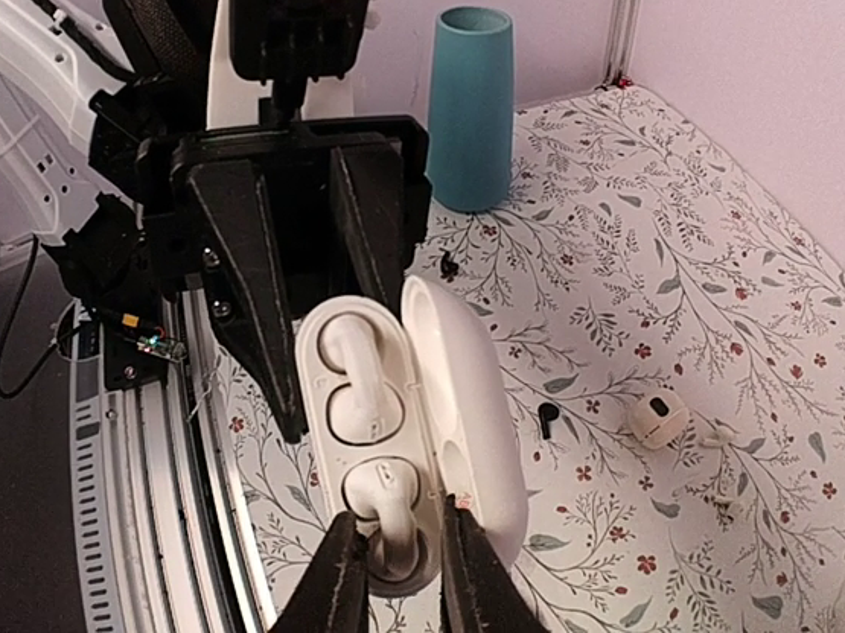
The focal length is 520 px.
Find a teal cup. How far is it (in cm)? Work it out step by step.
Pixel: (471, 108)
Endpoints: (430, 108), (514, 111)
Size in the image = √((514 − 430)² + (111 − 108)²) = 84 px
Actual size ≈ 8.4 cm
Distance = focal length × actual size ÷ size in the image = 520 × 8.4 ÷ 84 = 52.0 cm
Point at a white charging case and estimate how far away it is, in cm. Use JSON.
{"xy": [410, 420], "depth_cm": 10.1}
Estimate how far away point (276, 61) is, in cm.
12.7
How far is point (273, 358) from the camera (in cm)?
11.5
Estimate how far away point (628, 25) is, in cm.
71.4
